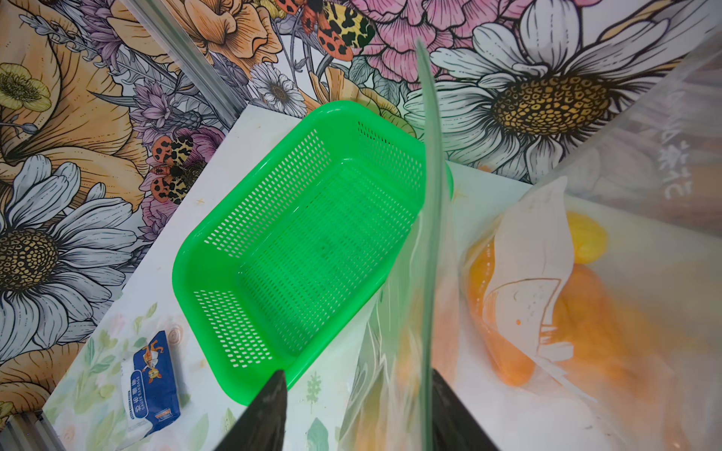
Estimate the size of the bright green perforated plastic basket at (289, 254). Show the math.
Real span ≈ 36.3 cm
Edge pixels: (203, 352), (400, 130)
Apparent span = √((400 - 203)² + (352 - 130)²) = 297 px
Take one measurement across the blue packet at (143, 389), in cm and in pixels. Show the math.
Real span ≈ 8.3 cm
Edge pixels: (121, 389), (177, 391)
Apparent span = √((177 - 121)² + (391 - 389)²) = 56 px
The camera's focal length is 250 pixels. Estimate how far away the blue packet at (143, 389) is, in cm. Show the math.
Distance from the camera = focal length × real span / apparent span = 250 × 8.3 / 56 = 37.1 cm
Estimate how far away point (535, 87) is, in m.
0.268
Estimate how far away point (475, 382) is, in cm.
31.2
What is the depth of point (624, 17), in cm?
19.9
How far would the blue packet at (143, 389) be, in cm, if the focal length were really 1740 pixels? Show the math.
Distance from the camera = focal length × real span / apparent span = 1740 × 8.3 / 56 = 257.9 cm
